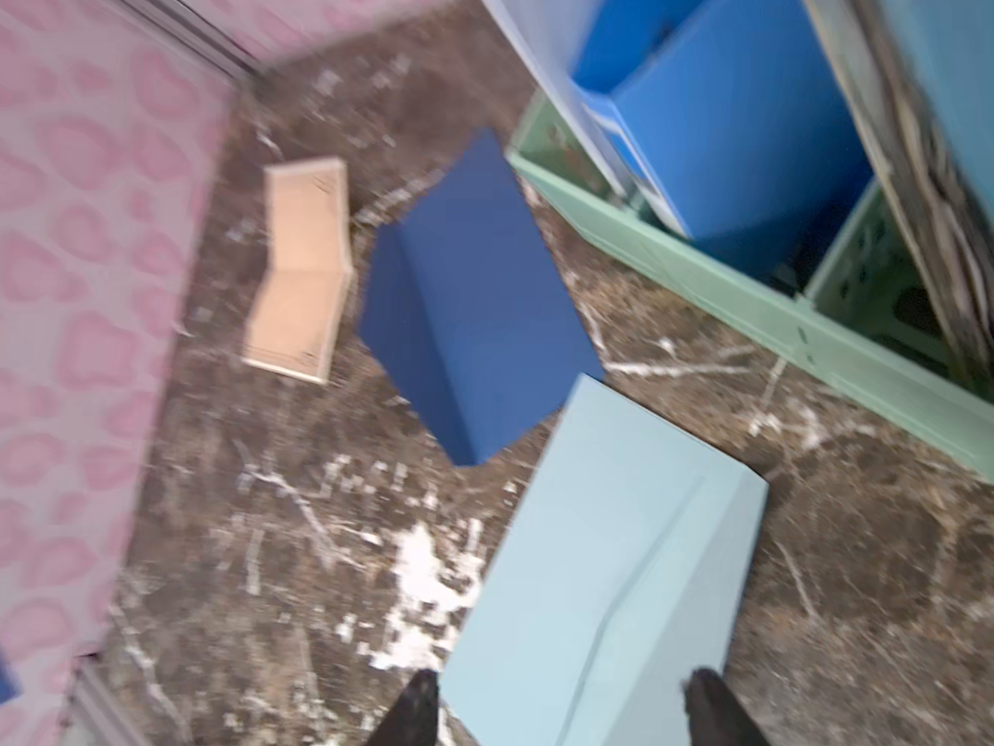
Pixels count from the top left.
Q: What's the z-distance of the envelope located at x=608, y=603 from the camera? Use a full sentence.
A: The distance from the camera to the envelope located at x=608, y=603 is 28.9 centimeters.
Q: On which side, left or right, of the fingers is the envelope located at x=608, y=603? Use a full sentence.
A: Relative to my fingers, the envelope located at x=608, y=603 is on my right.
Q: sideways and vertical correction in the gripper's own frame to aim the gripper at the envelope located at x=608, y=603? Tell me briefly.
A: It's 2.6 centimeters right and 13.3 centimeters down.
